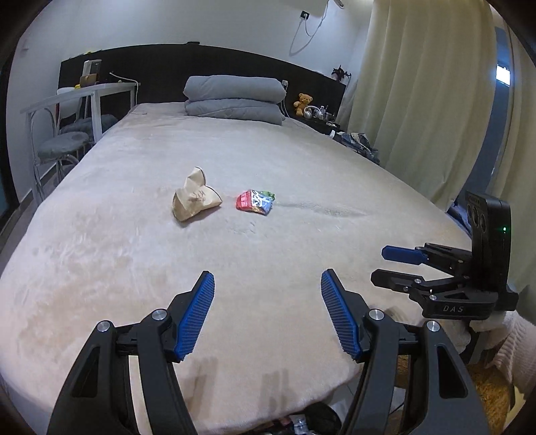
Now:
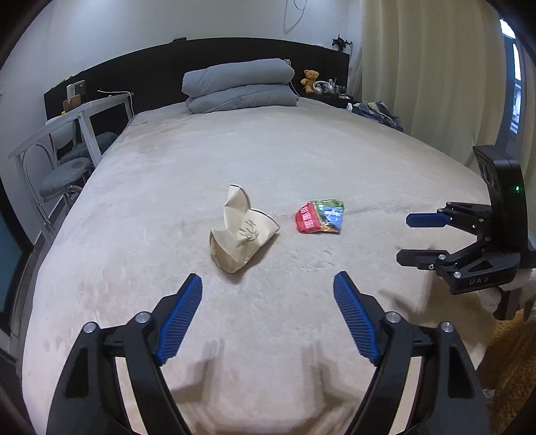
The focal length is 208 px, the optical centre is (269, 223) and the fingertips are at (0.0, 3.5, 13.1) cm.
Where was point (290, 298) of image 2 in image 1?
[215, 243]
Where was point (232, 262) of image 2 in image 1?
[183, 211]
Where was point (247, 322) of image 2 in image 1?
[183, 250]
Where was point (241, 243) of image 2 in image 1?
[191, 200]
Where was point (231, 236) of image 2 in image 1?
[186, 193]
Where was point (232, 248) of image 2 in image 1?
[185, 200]
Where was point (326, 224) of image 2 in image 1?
[257, 206]
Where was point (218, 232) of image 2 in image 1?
[179, 189]
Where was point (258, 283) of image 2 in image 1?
[197, 230]
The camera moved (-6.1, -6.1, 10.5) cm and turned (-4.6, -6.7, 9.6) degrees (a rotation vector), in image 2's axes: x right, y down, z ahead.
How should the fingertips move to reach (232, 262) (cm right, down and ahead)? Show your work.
Same point in image 1: (183, 211)
Lens distortion: small
With the camera's turn undone = (183, 211) rotated by (4.6, 6.7, -9.6) degrees = (208, 207)
Shift in y = 207 - 262 = -55 px
Pixels from centre = 207 - 223 = -16 px
Depth = (focal length * move down - pixels from centre * move ahead) / shift = (208 * (-6.1) - (-16) * 10.5) / (-55) = (-1268.8 - (-168)) / (-55) = -1100.8 / (-55) = 20.0 cm
Right of the camera ~ -3.7 cm
Down from the camera ~ 3.8 cm
Offset = (right, down, depth) - fingertips = (-3.7, 3.8, 20.0) - (0.0, 3.5, 13.1) = (-3.7, 0.3, 6.9) cm
Would closing now pinch that exact spot? no
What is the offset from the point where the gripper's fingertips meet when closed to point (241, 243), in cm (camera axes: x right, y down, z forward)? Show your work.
Same point in image 1: (191, 200)
Lens distortion: small
With the camera's turn undone = (191, 200) rotated by (4.6, 6.7, -9.6) degrees = (213, 195)
Shift in y = 195 - 243 = -48 px
Pixels from centre = 195 - 223 = -28 px
Depth = (focal length * move down - pixels from centre * move ahead) / shift = (208 * (-6.1) - (-28) * 10.5) / (-48) = (-1268.8 - (-294)) / (-48) = -974.8 / (-48) = 20.3 cm
Right of the camera = (x - centre x) * depth / focal length = (241 - 269) * 20.3 / 208 = -2.7 cm
Down from the camera = (y - centre y) * depth / focal length = (243 - 223) * 20.3 / 208 = 2.0 cm
Offset = (right, down, depth) - fingertips = (-2.7, 2.0, 20.3) - (0.0, 3.5, 13.1) = (-2.7, -1.5, 7.2) cm
Would closing now pinch that exact spot? no
